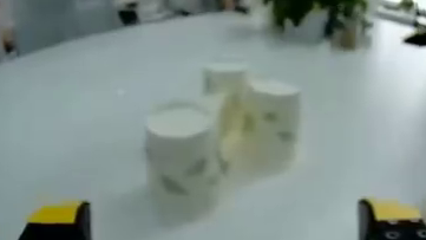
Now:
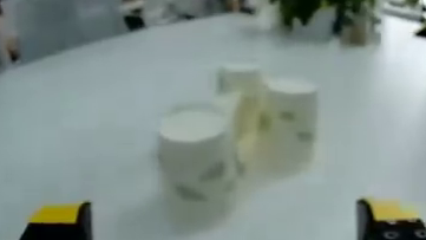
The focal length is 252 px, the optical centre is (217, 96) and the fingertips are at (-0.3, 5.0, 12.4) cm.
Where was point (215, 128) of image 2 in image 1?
[199, 126]
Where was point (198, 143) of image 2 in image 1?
[184, 139]
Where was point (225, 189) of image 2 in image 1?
[209, 183]
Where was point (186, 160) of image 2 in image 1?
[172, 155]
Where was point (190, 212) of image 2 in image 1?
[177, 206]
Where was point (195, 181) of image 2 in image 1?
[179, 175]
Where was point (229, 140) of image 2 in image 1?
[213, 137]
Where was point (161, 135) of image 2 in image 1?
[148, 130]
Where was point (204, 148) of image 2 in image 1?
[189, 144]
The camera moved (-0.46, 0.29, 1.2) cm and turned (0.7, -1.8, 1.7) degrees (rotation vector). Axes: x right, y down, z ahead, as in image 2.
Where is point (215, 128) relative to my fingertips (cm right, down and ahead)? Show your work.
In image 1: (199, 126)
Lens distortion: small
With the camera's turn undone = (199, 126) rotated by (-0.7, 1.8, -1.7) degrees = (208, 129)
Parallax in x = 208 − 215 = -7 px, too small to triangulate
Depth by eye ≈ 17.0 cm
Right of the camera = (x − centre x) × depth ÷ focal length = (215 − 217) × 17.0 ÷ 252 = -0.1 cm
Down from the camera = (y − centre y) × depth ÷ focal length = (128 − 96) × 17.0 ÷ 252 = 2.2 cm
Offset = (right, down, depth) − fingertips = (-0.1, 2.2, 17.0) − (-0.3, 5.0, 12.4) = (0.2, -2.8, 4.6) cm
Would the fingertips close on that exact spot? no
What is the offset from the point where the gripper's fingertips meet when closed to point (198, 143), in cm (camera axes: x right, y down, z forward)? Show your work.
In image 1: (184, 139)
Lens distortion: small
With the camera's turn undone = (184, 139) rotated by (-0.7, 1.8, -1.7) degrees = (193, 143)
Parallax in x = 193 − 198 = -5 px, too small to triangulate
Depth by eye ≈ 15.7 cm
Right of the camera = (x − centre x) × depth ÷ focal length = (198 − 217) × 15.7 ÷ 252 = -1.2 cm
Down from the camera = (y − centre y) × depth ÷ focal length = (143 − 96) × 15.7 ÷ 252 = 2.9 cm
Offset = (right, down, depth) − fingertips = (-1.2, 2.9, 15.7) − (-0.3, 5.0, 12.4) = (-0.9, -2.1, 3.3) cm
Would the fingertips close on that exact spot? no
